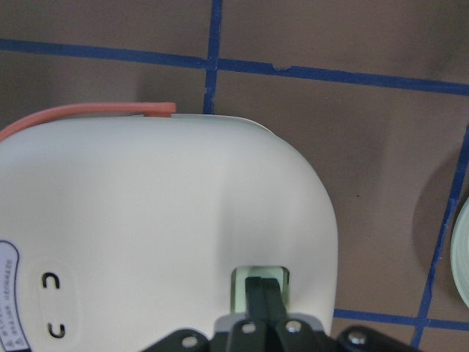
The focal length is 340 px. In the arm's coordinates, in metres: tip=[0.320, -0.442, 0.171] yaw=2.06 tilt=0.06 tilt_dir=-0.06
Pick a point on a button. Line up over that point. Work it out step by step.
Button: at (239, 292)
Where the gripper would land: (253, 204)
Offset right in the image ~ -0.010 m
Offset up in the image ~ 0.007 m (measured parallel to the ground, though from here the point appears below the landing spot)
Image right, in the arm's axes = (cos(yaw), sin(yaw)) = (cos(2.06), sin(2.06)) = (-0.470, 0.883)
Image up, in the arm's axes = (-sin(yaw), cos(yaw)) = (-0.883, -0.470)
Move = offset right * image right + offset up * image up = -0.010 * (-0.470, 0.883) + 0.007 * (-0.883, -0.470) = (-0.001, -0.012) m
Goal = tip + move = (0.320, -0.442) + (-0.001, -0.012) = (0.319, -0.454) m
Length of the move = sqrt((-0.001)**2 + (-0.012)**2) = 0.012 m
Lined up to begin with (within 0.02 m)? 0.012 < 0.02, so yes
